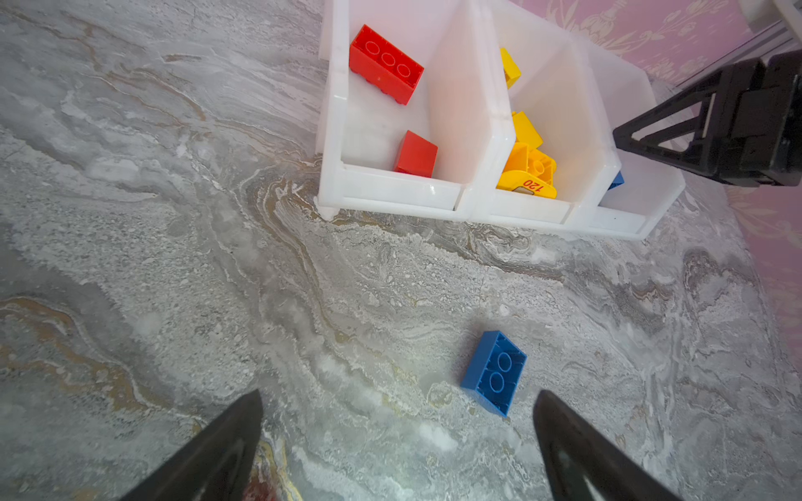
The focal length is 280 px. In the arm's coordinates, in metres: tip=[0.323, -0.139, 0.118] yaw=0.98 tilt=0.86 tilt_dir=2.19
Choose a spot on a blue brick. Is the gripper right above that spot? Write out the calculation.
Blue brick: at (491, 378)
Where the gripper would land: (332, 378)
Gap right in the picture: about 0.112 m
Gap up in the picture: about -0.002 m
Picture right, in the arm's axes = (cos(yaw), sin(yaw)) = (cos(0.98), sin(0.98)) = (0.557, 0.830)
Picture up, in the arm's axes = (-sin(yaw), cos(yaw)) = (-0.830, 0.557)
Move = gap right * picture right + gap up * picture up = 0.112 * (0.557, 0.830) + (-0.002) * (-0.830, 0.557) = (0.064, 0.092) m
Goal = tip + move = (0.323, -0.139) + (0.064, 0.092) = (0.387, -0.047) m
Length of the move = sqrt(0.064^2 + 0.092^2) = 0.112 m
Lined up (within 0.02 m)? 0.112 >= 0.02, so no
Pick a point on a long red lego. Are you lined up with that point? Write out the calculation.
Long red lego: at (388, 68)
Where the gripper would land: (332, 378)
Gap right in the picture: about 0.028 m
Gap up in the picture: about 0.240 m
Picture right, in the arm's axes = (cos(yaw), sin(yaw)) = (cos(0.98), sin(0.98)) = (0.557, 0.830)
Picture up, in the arm's axes = (-sin(yaw), cos(yaw)) = (-0.830, 0.557)
Move = gap right * picture right + gap up * picture up = 0.028 * (0.557, 0.830) + 0.240 * (-0.830, 0.557) = (-0.184, 0.157) m
Goal = tip + move = (0.323, -0.139) + (-0.184, 0.157) = (0.139, 0.018) m
Length of the move = sqrt((-0.184)^2 + 0.157^2) = 0.242 m
Lined up (within 0.02 m)? 0.242 >= 0.02, so no
